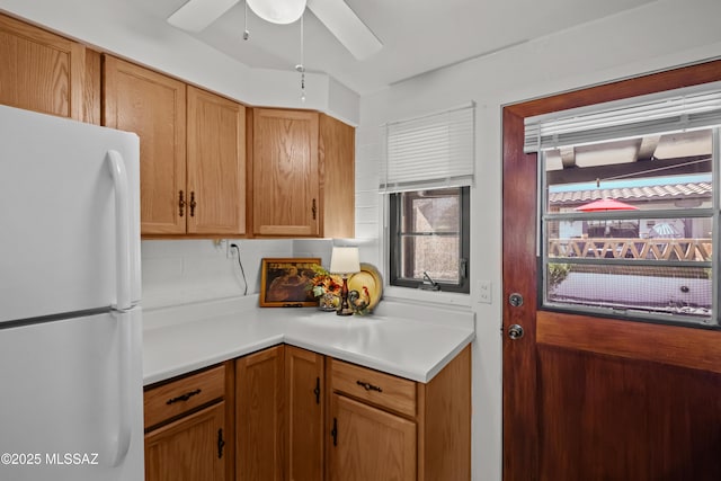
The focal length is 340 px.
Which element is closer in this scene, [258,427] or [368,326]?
[258,427]

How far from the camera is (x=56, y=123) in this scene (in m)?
0.83

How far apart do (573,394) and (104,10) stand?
253cm

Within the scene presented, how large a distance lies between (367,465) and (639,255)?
4.75 feet

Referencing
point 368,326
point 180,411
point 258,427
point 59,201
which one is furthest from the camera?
point 368,326

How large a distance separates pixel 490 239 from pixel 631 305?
0.64 metres

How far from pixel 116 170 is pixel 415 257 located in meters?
1.60

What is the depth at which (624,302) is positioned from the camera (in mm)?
1447

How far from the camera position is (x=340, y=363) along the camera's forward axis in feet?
5.10

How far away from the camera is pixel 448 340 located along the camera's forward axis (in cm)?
167

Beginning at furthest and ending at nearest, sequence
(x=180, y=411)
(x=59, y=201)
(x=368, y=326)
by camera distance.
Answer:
1. (x=368, y=326)
2. (x=180, y=411)
3. (x=59, y=201)

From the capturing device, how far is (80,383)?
2.85 ft

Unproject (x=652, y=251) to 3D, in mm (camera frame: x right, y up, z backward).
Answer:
(1190, -46, -1388)

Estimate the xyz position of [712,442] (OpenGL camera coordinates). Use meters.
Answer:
(1.32, -0.76, -1.28)

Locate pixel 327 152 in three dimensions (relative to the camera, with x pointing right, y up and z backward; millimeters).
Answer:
(-203, 538, -2088)

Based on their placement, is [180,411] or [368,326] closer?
[180,411]

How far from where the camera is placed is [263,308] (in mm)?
2365

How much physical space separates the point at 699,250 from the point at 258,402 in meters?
1.94

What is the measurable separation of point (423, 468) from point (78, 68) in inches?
79.5

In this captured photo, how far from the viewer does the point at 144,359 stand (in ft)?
4.50

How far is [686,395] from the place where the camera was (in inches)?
52.1

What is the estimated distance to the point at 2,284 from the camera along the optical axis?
29.6 inches
